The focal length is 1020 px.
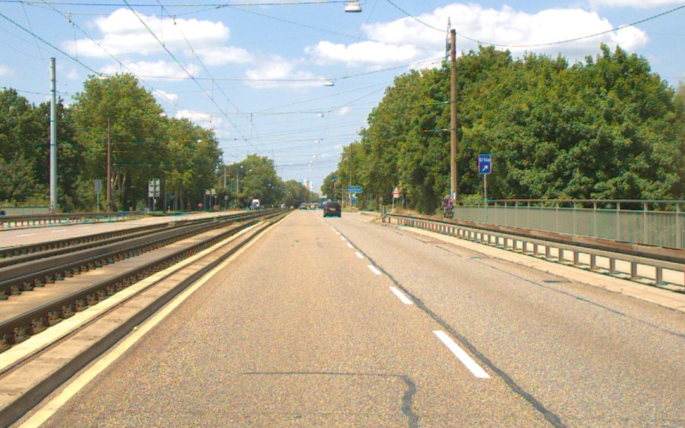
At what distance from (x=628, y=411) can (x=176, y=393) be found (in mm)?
3336

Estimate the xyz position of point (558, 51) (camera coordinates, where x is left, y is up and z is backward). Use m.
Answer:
(-14.29, 10.25, -67.63)

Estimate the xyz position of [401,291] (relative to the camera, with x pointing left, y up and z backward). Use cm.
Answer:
(-94, -118, -1638)

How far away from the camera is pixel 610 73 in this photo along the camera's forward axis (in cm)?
5645

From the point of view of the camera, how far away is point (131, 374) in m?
8.63

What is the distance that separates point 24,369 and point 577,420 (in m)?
4.28

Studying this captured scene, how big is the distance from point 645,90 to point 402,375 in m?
50.7

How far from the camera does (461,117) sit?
219 feet

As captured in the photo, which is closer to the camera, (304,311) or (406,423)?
(406,423)

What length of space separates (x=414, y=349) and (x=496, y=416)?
2.99m

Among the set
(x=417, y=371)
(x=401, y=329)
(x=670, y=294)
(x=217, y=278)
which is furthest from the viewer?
(x=217, y=278)

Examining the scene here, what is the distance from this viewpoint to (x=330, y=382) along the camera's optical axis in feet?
27.5

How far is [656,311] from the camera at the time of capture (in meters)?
14.0

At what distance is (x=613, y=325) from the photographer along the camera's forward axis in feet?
40.8

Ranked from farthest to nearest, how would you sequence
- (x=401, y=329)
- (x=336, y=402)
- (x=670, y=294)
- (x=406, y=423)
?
(x=670, y=294) → (x=401, y=329) → (x=336, y=402) → (x=406, y=423)

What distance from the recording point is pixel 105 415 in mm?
7124

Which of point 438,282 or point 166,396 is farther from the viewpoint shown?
point 438,282

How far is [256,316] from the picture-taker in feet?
42.5

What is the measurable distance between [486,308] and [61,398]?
7744 mm

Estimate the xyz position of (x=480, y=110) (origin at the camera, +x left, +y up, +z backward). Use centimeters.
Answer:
(-859, 616, -6384)

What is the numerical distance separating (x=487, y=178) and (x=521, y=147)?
9623 mm

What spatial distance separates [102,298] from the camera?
1457 centimetres

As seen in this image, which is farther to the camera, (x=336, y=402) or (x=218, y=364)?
(x=218, y=364)
